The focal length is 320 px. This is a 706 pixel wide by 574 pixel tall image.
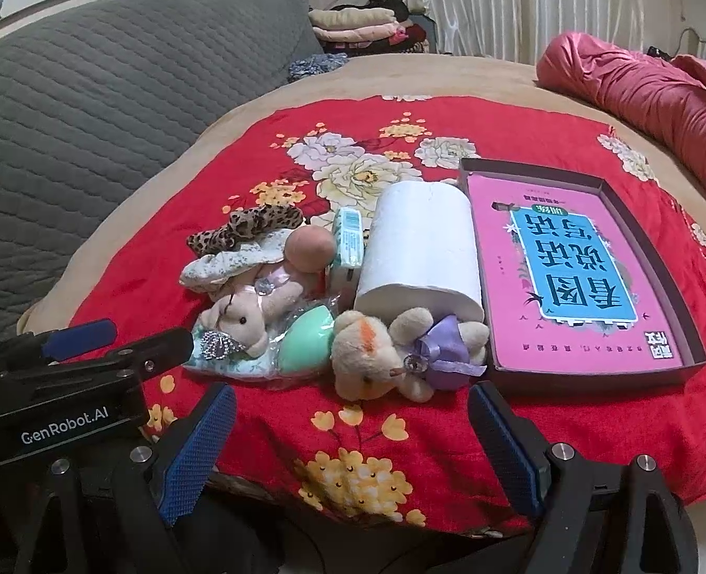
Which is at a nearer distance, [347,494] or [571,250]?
[347,494]

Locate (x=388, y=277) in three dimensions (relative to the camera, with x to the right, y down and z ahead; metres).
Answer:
(0.022, -0.006, 0.200)

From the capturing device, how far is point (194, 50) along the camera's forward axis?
0.73m

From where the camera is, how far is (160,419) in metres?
0.23

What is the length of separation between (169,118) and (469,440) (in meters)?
0.96

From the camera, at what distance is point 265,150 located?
57.2cm

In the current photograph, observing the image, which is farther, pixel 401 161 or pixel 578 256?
pixel 401 161

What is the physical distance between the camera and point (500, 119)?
55.8 centimetres

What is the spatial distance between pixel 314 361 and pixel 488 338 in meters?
0.12

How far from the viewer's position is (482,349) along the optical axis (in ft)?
0.63

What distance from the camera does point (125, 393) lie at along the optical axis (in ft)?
0.28

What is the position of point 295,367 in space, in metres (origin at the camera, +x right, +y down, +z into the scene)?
(-0.040, 0.056, 0.218)

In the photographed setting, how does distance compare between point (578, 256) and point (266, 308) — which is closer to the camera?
point (266, 308)

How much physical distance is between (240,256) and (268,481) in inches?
6.95

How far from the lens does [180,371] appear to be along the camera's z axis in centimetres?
25.0

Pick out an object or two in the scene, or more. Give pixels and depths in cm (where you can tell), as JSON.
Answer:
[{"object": "purple bow", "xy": [432, 352], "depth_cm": 18.5}, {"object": "open box", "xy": [638, 232]}]

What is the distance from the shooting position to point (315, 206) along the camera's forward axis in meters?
0.40

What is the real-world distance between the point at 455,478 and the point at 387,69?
134.3cm
